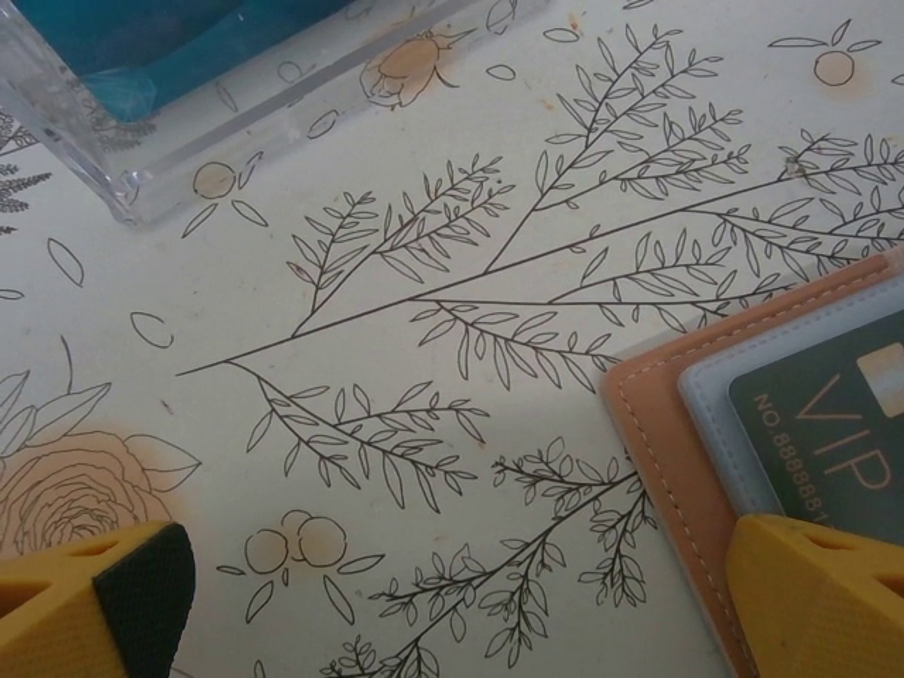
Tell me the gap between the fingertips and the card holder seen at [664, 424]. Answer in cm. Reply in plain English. Right now, the card holder seen at [664, 424] is 4.4 cm from the gripper tips.
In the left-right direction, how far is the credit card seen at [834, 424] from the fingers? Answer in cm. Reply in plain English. Seen from the wrist camera, the credit card seen at [834, 424] is offset from the fingertips by 6.4 cm right.
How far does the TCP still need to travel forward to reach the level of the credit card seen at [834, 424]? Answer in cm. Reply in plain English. Measured along the approach axis, the fingertips are short of the credit card seen at [834, 424] by 1.0 cm.
